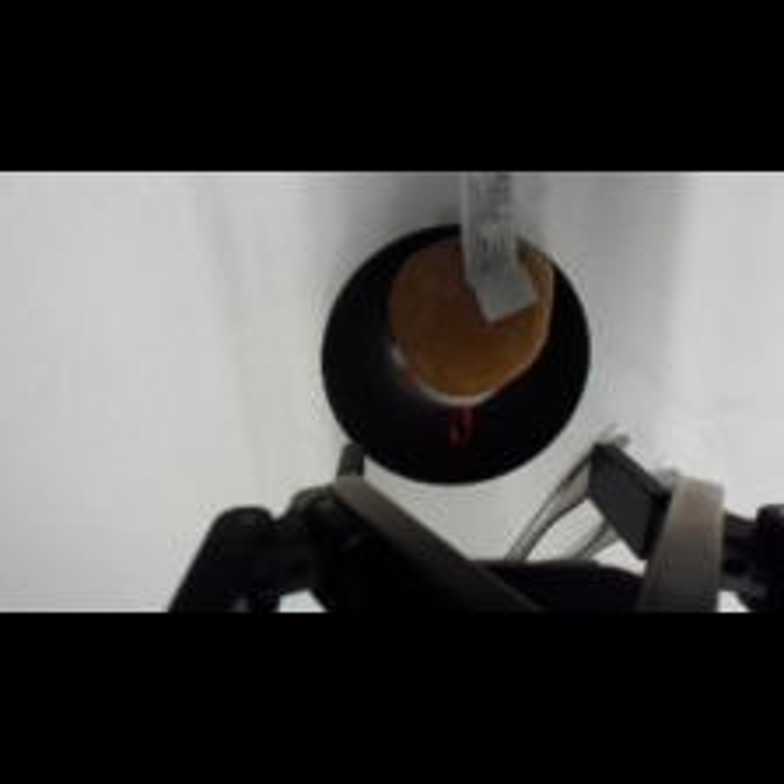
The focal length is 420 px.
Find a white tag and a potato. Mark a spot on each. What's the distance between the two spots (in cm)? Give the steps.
White tag: pixel (491, 264), depth: about 21.1 cm
Potato: pixel (460, 323), depth: about 23.5 cm
Offset across the image: about 2.8 cm
Depth offset = 23.5 - 21.1 = 2.4 cm
Distance = sqrt(offset across the image^2 + depth offset^2) = sqrt(2.8^2 + 2.4^2) = 3.7 cm
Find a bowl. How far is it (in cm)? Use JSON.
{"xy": [358, 376], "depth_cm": 31.2}
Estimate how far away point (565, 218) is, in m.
0.300
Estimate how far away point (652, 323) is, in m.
0.316
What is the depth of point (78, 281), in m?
0.327
